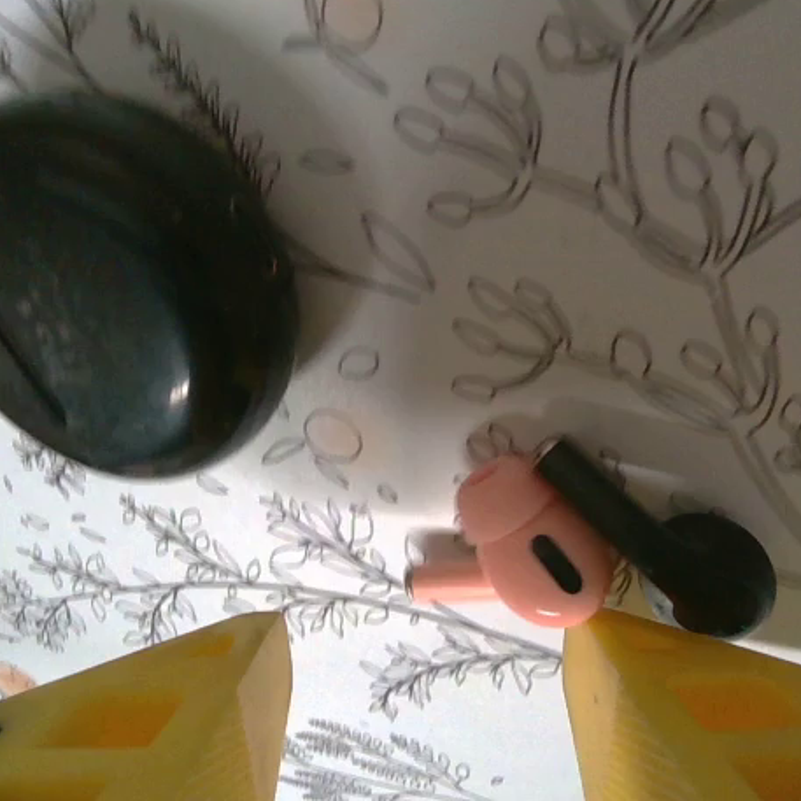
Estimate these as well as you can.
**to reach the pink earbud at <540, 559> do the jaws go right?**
yes

